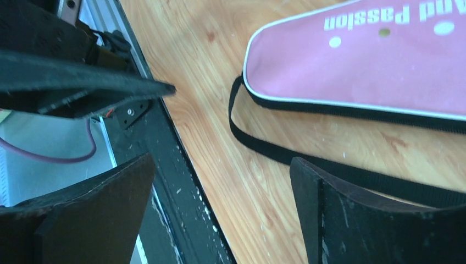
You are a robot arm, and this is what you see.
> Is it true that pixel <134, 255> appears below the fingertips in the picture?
Yes.
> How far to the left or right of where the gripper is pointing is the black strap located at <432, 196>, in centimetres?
Right: 17.3 centimetres.
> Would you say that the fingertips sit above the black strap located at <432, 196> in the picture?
Yes.
